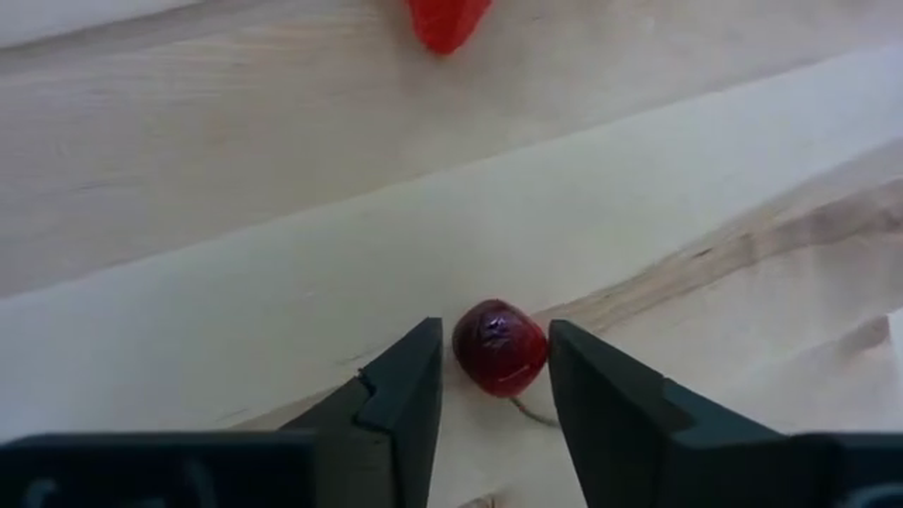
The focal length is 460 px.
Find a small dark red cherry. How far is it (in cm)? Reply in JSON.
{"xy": [497, 346], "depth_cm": 10.4}
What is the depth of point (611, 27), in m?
0.126
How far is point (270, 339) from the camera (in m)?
0.112
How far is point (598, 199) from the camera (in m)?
0.129
